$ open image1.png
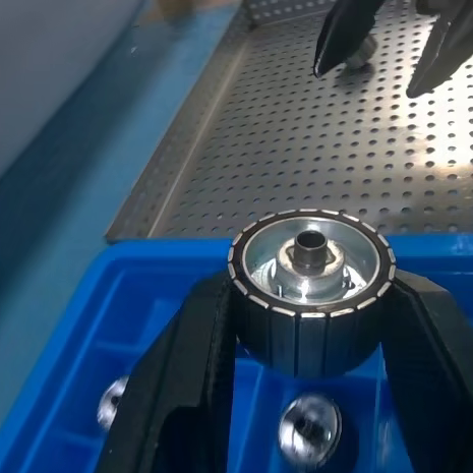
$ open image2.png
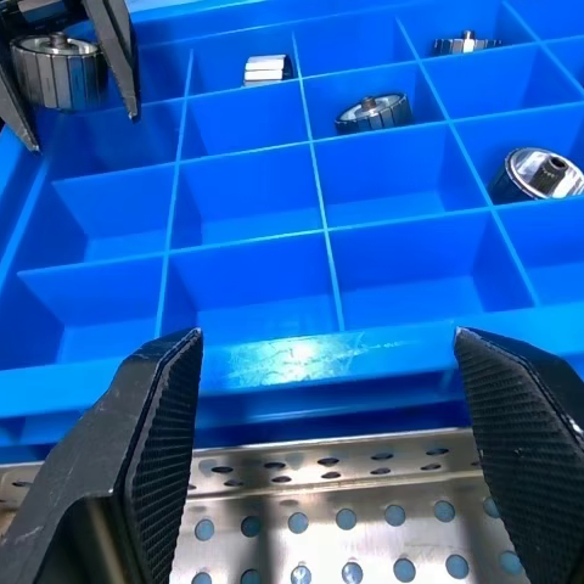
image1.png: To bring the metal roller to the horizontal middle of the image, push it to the left.
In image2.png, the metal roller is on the left.
